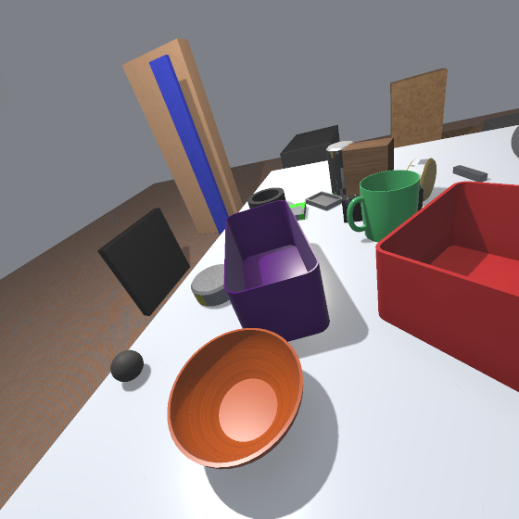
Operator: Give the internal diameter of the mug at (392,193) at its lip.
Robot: approx. 0.09 m
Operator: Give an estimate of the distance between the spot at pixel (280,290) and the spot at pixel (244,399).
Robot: approx. 0.13 m
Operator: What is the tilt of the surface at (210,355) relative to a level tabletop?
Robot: approx. 66°
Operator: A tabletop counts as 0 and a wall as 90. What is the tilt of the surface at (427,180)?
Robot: approx. 89°
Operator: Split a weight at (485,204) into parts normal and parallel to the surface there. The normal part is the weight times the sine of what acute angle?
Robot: approx. 0°
